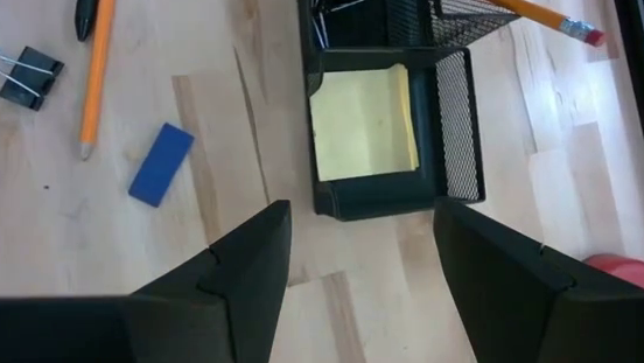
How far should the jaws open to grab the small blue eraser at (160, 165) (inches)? 0.8
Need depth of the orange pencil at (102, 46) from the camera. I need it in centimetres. 23.2
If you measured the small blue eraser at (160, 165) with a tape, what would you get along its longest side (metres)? 0.050
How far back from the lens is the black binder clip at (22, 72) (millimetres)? 217
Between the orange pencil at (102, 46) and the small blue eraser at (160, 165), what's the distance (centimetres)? 8.1
